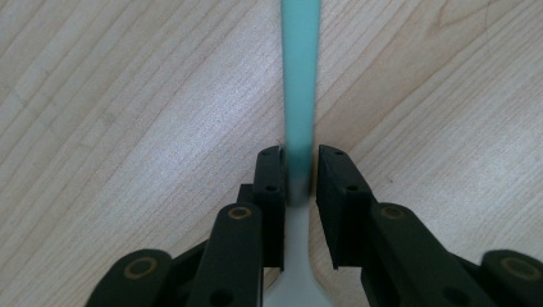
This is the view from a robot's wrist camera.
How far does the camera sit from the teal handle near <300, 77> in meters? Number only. 0.090
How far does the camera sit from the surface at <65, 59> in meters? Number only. 0.113
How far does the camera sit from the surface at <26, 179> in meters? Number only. 0.119
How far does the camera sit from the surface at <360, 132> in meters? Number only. 0.110
